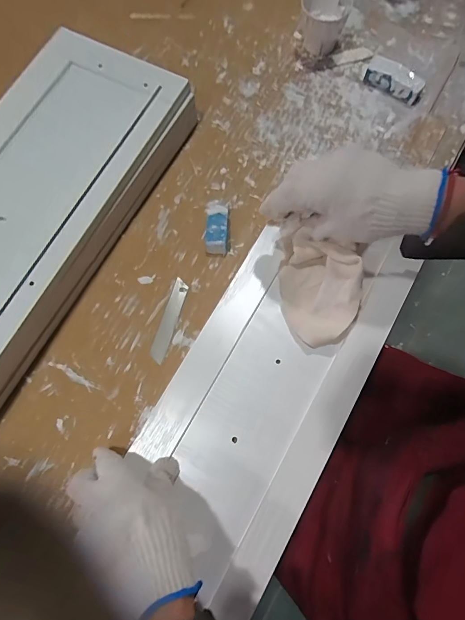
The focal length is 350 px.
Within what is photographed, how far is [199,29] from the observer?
1.880 feet

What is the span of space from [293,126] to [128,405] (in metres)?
0.407

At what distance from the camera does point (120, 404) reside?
369 millimetres

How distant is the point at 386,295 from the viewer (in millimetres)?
401

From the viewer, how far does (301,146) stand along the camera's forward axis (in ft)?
1.608

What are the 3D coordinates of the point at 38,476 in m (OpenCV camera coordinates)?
(-0.193, 0.171, 0.335)

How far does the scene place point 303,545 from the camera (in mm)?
383

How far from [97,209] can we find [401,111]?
1.338ft

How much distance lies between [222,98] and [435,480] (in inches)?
20.54

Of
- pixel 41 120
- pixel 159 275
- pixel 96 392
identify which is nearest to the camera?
pixel 96 392

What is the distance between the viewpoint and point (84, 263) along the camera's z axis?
42.6 cm

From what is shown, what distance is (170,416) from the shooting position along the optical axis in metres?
0.347

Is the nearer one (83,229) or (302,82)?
(83,229)

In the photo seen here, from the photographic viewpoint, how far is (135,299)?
0.415 meters

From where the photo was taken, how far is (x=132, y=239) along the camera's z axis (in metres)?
0.445

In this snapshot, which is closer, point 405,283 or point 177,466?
point 177,466

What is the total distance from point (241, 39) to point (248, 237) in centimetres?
30.8

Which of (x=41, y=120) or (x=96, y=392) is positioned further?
(x=41, y=120)

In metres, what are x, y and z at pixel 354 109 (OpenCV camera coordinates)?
(0.161, -0.249, 0.511)

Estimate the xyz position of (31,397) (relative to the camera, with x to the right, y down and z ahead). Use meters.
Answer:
(-0.215, 0.101, 0.375)

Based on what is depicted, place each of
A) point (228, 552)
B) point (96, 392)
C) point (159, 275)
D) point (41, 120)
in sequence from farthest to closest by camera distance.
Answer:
point (41, 120), point (159, 275), point (96, 392), point (228, 552)

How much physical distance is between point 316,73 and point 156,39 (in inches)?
8.85

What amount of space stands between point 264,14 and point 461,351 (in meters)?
1.116
